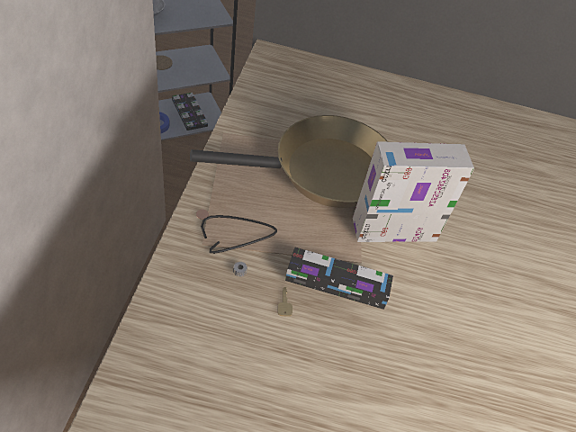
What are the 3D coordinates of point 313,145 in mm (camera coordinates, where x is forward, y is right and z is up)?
(1219, 54, 147)

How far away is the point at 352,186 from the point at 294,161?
0.419 ft

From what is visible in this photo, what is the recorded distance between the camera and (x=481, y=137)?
131.5cm

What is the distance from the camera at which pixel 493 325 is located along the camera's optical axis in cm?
99.5

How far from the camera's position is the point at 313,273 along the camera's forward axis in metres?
0.98

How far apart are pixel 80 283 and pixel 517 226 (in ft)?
3.38

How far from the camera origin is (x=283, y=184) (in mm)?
1142

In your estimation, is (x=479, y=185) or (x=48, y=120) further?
(x=479, y=185)

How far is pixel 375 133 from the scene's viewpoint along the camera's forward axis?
120.9cm

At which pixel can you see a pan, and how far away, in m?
[316, 157], 1.196 m

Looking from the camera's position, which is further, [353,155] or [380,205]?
[353,155]

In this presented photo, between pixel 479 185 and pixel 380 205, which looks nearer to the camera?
pixel 380 205

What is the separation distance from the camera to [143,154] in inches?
66.49

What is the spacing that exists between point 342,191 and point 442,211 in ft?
0.69

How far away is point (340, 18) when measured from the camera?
4.441 ft

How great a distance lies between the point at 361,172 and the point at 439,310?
1.085 ft

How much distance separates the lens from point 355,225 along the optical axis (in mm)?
1083

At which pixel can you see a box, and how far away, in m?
(339,278), 0.975 m

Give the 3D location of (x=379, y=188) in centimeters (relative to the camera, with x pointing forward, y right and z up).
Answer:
(96.1, 15.1, 4.5)
